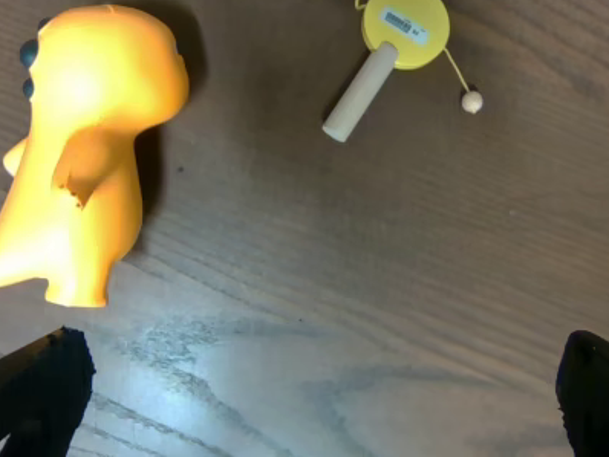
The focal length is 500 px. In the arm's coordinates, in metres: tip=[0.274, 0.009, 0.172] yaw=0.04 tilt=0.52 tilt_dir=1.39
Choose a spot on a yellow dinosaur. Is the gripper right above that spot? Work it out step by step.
Yellow dinosaur: at (107, 83)
Where the gripper would land: (275, 259)
Gap right in the image ≈ -0.076 m
Gap up in the image ≈ 0.082 m
Image right, in the arm's axes = (cos(yaw), sin(yaw)) = (cos(0.04), sin(0.04)) = (0.999, 0.040)
Image up, in the arm's axes = (-sin(yaw), cos(yaw)) = (-0.040, 0.999)
Move = gap right × image right + gap up × image up = -0.076 × (0.999, 0.040) + 0.082 × (-0.040, 0.999) = (-0.079, 0.079) m
New position = tip + move = (0.274, 0.009) + (-0.079, 0.079) = (0.195, 0.088) m
Distance to move = √((-0.079)² + 0.079²) = 0.112 m
Lined up (within 0.02 m)? 0.112 ≥ 0.02, so no
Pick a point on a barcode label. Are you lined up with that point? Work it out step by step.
Barcode label: at (394, 19)
Where the gripper would land: (275, 259)
Gap right in the image ≈ 0.063 m
Gap up in the image ≈ 0.135 m
Image right, in the arm's axes = (cos(yaw), sin(yaw)) = (cos(0.04), sin(0.04)) = (0.999, 0.040)
Image up, in the arm's axes = (-sin(yaw), cos(yaw)) = (-0.040, 0.999)
Move = gap right × image right + gap up × image up = 0.063 × (0.999, 0.040) + 0.135 × (-0.040, 0.999) = (0.058, 0.137) m
New position = tip + move = (0.274, 0.009) + (0.058, 0.137) = (0.332, 0.146) m
Distance to move = √(0.058² + 0.137²) = 0.149 m
Lined up (within 0.02 m)? 0.149 ≥ 0.02, so no
